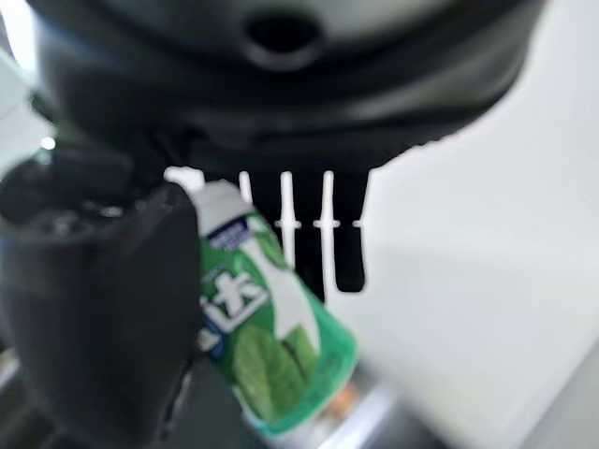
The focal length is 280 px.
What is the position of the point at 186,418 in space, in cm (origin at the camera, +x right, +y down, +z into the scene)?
(-2.7, 4.5, 6.9)

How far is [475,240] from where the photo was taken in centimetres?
44.6

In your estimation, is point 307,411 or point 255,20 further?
point 307,411

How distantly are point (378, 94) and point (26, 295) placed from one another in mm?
71

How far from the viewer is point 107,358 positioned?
53 millimetres

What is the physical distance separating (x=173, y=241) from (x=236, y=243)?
0.02 m

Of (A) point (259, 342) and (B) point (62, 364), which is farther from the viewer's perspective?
(A) point (259, 342)

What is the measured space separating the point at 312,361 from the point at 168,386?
3.5 centimetres

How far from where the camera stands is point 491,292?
436mm

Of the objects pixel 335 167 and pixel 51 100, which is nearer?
pixel 51 100

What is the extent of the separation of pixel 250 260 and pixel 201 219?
17 millimetres

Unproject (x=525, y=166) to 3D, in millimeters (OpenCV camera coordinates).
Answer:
(332, -99, 413)

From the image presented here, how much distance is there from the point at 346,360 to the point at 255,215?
0.05m

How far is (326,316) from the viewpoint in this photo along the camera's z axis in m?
0.08

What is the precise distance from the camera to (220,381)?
72 mm

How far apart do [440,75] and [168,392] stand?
8.7cm

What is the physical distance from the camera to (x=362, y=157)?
0.229ft

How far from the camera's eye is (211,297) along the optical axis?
0.236 feet

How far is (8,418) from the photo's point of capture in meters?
0.11

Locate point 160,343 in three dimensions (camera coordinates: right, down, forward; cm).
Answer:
(-3.0, 2.3, 6.1)

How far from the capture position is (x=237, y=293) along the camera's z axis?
0.07 m
